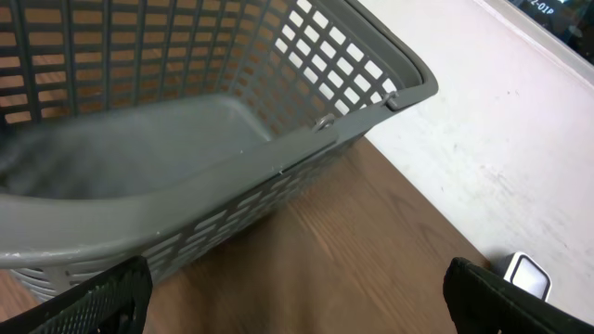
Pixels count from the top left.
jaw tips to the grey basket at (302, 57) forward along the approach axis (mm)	401
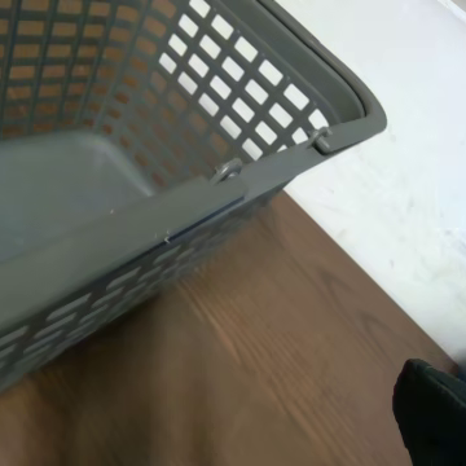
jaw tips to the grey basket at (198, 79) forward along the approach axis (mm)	400
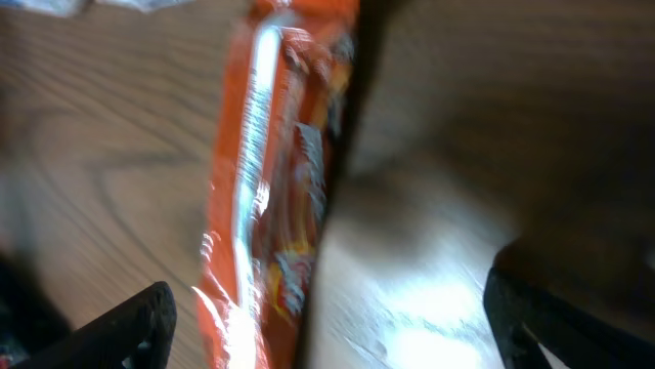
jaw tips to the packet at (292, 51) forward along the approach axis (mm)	26
